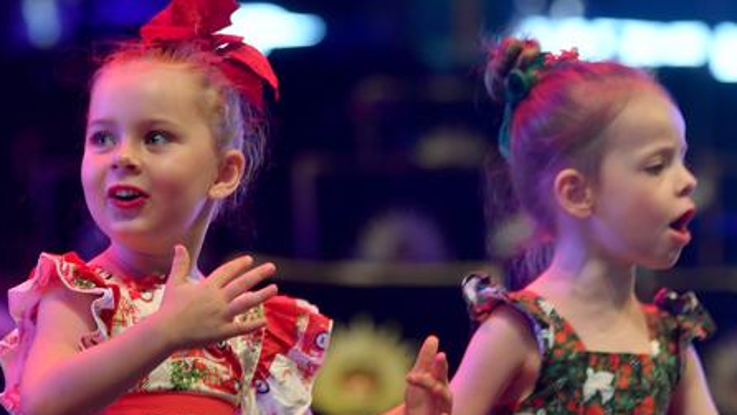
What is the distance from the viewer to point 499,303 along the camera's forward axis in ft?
17.2

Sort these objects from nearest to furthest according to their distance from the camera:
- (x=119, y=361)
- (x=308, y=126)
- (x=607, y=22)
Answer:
(x=119, y=361) → (x=308, y=126) → (x=607, y=22)

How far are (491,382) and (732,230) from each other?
27.0ft

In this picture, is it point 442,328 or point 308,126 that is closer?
point 442,328

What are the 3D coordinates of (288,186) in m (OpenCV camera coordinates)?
(-0.28, -0.07, 11.94)

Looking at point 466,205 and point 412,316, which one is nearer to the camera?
point 412,316

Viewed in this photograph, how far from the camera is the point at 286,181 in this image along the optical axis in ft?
39.4

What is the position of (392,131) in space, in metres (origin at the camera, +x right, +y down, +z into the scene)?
(0.09, -0.29, 13.34)

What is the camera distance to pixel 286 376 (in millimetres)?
4808

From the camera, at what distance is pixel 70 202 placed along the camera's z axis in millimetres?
6087

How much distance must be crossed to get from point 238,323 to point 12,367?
0.46 metres

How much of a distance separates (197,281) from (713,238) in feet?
26.3

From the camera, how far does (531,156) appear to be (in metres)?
5.43

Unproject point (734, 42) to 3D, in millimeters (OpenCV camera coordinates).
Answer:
(1823, -823, 17212)

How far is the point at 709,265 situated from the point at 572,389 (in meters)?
6.89

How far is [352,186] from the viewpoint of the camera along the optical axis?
1095 cm

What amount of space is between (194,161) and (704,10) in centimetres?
1330

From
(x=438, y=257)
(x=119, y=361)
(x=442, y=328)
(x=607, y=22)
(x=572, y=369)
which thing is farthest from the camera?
(x=607, y=22)

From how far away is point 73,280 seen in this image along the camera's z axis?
177 inches

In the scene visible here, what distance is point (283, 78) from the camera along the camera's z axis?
44.2ft

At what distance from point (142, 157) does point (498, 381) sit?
32.7 inches

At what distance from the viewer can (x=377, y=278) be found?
846 centimetres
